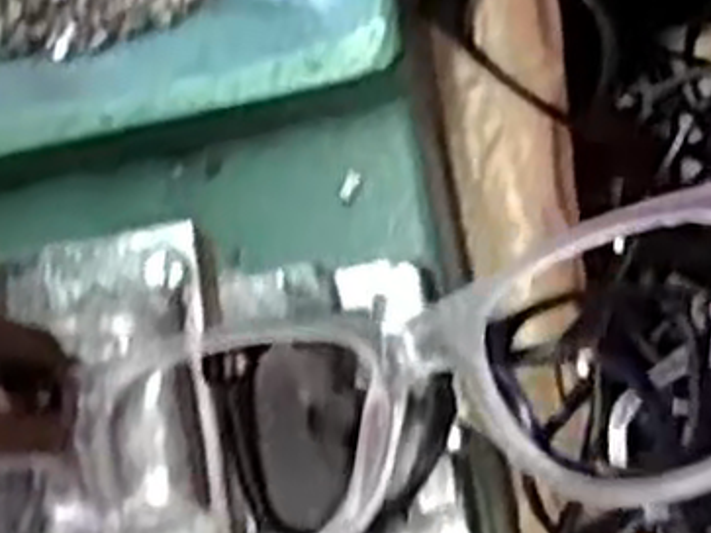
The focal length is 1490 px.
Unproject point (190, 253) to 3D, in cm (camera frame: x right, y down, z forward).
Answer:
(-3.2, -0.3, 29.4)

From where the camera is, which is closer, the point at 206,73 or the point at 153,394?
the point at 153,394

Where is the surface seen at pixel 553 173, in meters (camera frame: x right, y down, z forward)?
(0.062, -0.029, 0.459)

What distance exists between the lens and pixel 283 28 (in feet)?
1.341

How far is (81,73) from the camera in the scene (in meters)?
0.424

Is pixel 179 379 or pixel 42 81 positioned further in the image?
pixel 42 81

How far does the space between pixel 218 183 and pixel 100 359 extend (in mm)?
158

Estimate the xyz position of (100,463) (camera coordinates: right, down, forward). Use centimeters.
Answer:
(-4.6, 3.6, 27.8)

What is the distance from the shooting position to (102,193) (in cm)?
44.0

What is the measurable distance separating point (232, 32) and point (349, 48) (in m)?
0.036

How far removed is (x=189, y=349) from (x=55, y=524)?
0.040 metres

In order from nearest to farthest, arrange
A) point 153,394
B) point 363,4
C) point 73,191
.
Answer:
1. point 153,394
2. point 363,4
3. point 73,191

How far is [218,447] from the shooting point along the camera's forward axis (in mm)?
285

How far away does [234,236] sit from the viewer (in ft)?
1.419

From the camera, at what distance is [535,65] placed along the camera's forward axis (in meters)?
0.462

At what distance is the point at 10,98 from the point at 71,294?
0.143 m

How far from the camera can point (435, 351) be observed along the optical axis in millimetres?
262

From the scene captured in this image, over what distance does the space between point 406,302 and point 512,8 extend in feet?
0.387

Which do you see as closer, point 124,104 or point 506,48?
point 124,104

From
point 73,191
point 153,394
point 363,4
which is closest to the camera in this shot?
point 153,394

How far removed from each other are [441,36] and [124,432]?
213 millimetres

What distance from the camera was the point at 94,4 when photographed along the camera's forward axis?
0.427m

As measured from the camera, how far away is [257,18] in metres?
0.412
